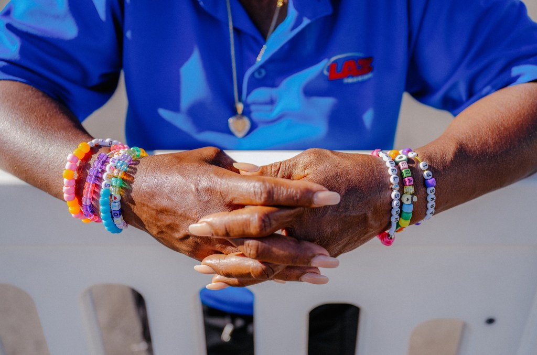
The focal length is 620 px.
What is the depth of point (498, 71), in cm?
57.7
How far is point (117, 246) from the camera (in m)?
0.483
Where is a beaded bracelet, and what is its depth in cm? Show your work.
Position in the image: (395, 197)
Edges: (388, 152), (391, 244)
Size in the image = √((391 − 388)² + (244 − 152)²) = 92 px
Real size ≈ 6.8 cm
Distance from the camera = focal length × real size / size in the image = 620 × 6.8 / 92 = 45.8 cm
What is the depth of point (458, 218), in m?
0.470
